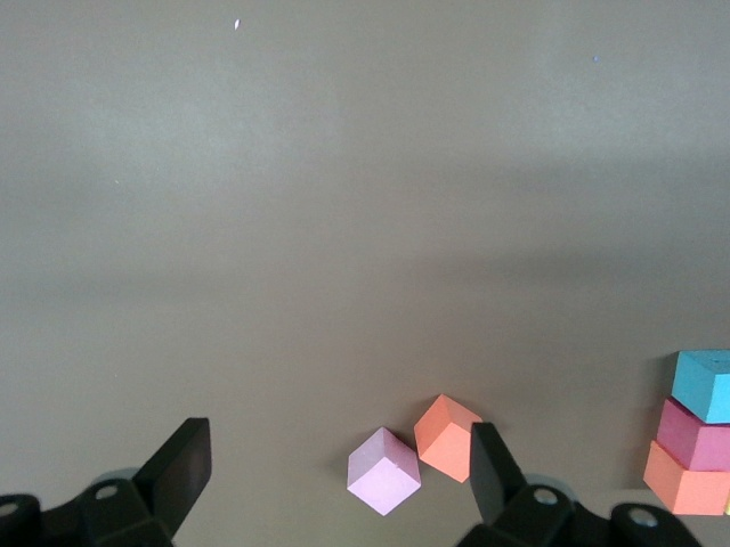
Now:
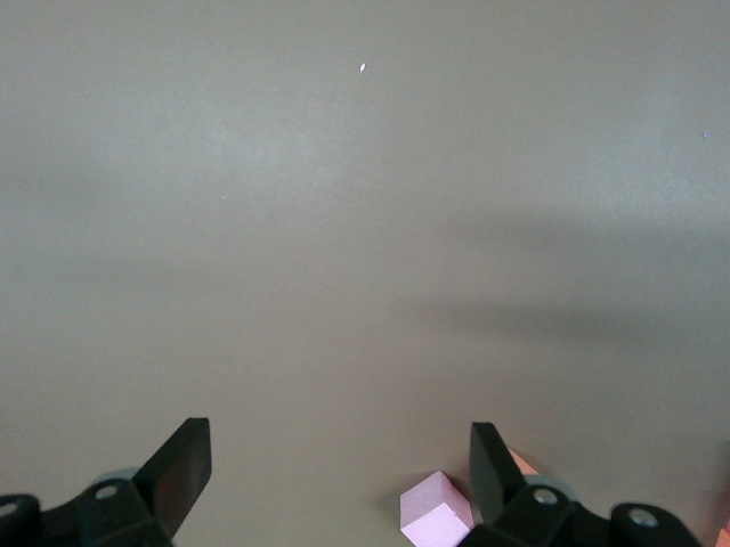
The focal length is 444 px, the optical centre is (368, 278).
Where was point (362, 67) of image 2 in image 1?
[236, 24]
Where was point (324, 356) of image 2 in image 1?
[250, 330]
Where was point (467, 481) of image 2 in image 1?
[411, 433]
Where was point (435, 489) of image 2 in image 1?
[377, 445]
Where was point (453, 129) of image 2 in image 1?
[342, 80]
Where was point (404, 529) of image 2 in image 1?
[350, 487]
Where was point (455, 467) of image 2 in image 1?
[398, 421]
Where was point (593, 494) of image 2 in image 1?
[530, 428]
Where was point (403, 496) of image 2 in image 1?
[351, 456]
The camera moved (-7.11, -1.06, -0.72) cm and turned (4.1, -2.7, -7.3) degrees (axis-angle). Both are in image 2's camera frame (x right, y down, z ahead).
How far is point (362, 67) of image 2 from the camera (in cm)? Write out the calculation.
In image 1: (236, 24)
Lens distortion: small
Corrected for the turn = (236, 24) rotated by (-4.1, 2.7, 7.3) degrees = (293, 54)
Shift in x = 293 - 362 = -69 px
Pixels from centre = 293 - 368 = -75 px
Depth = (focal length * move right - pixels from centre * move ahead) / shift = (444 * (-7.11) - (-75) * (-0.72)) / (-69) = (-3156.84 - 54) / (-69) = -3210.84 / (-69) = 46.5 cm
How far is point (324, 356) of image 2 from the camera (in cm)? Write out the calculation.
In image 1: (250, 330)
Lens distortion: small
Corrected for the turn = (250, 330) rotated by (-4.1, 2.7, 7.3) degrees = (263, 348)
Shift in x = 263 - 324 = -61 px
Pixels from centre = 263 - 368 = -105 px
Depth = (focal length * move right - pixels from centre * move ahead) / shift = (444 * (-7.11) - (-105) * (-0.72)) / (-61) = (-3156.84 - 75.6) / (-61) = -3232.44 / (-61) = 53.0 cm
